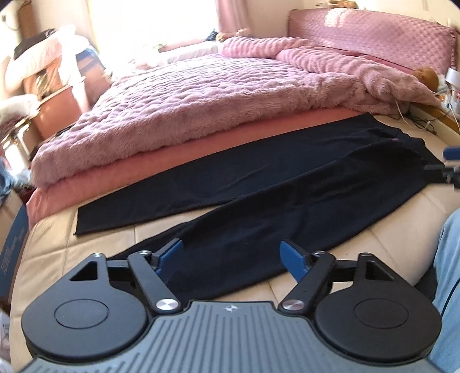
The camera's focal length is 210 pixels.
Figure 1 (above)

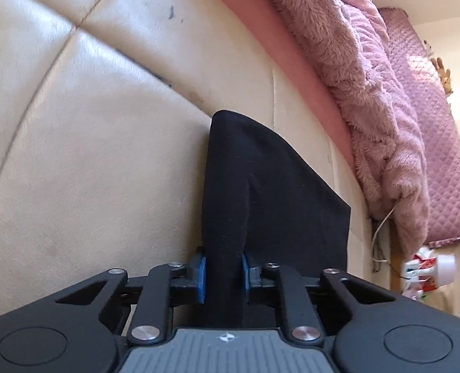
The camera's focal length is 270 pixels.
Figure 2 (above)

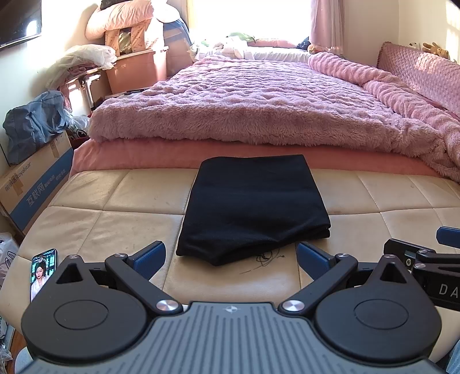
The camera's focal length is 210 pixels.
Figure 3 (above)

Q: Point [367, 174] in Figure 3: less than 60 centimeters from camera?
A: Yep
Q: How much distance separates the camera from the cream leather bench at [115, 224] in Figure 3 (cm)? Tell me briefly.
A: 36.2 centimeters from the camera.
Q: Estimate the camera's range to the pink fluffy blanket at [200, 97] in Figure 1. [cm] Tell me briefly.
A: 55.8 centimeters.
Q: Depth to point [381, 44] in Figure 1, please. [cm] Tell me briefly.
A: Estimated at 95.0 centimeters.
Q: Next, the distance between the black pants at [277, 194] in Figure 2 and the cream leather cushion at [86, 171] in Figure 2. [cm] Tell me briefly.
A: Straight line: 13.5 centimeters.
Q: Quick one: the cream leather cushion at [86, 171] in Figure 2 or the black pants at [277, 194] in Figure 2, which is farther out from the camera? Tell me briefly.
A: The black pants is farther.
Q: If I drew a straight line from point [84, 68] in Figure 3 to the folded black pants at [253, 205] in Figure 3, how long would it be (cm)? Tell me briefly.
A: The distance is about 148.1 centimeters.
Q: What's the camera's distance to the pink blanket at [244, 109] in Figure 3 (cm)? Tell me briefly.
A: The depth is 49.5 centimeters.
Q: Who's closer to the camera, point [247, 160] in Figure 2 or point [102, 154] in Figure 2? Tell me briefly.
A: Looks like point [102, 154] in Figure 2.
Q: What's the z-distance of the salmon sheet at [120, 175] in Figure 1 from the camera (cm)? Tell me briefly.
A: The salmon sheet at [120, 175] in Figure 1 sits about 51.5 centimeters away.
